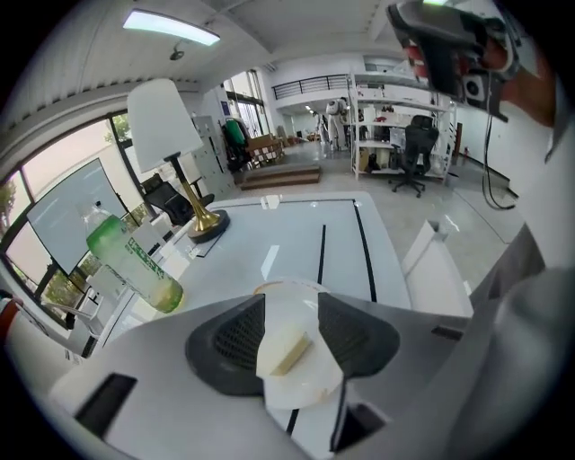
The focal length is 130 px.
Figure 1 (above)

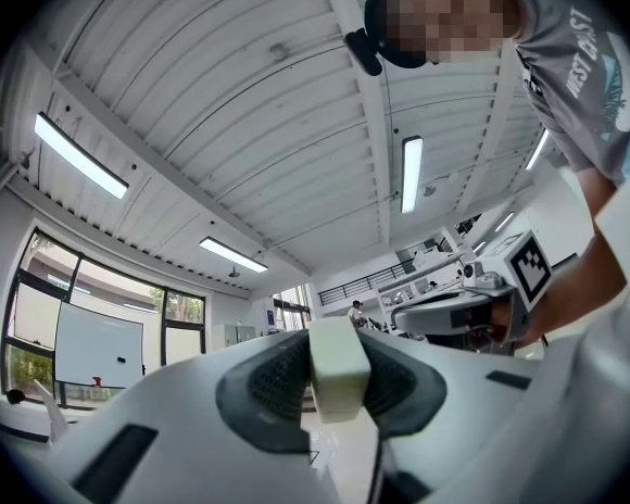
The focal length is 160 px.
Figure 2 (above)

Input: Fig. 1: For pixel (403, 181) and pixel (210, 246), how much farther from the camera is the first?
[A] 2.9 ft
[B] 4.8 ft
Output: B
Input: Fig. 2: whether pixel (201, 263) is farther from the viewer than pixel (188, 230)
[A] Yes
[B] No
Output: A
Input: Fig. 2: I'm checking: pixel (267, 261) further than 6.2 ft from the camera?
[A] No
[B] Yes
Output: B
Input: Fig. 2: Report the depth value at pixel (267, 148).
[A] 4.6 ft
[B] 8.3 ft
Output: A
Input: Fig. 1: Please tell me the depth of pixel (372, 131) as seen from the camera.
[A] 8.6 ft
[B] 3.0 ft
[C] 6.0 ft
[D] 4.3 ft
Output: A
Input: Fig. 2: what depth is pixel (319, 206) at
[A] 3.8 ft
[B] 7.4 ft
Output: B
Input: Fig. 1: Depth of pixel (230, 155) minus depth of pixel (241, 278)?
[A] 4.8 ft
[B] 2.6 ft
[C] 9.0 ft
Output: C
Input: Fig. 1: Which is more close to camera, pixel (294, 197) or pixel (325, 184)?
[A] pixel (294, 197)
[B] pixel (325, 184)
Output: A
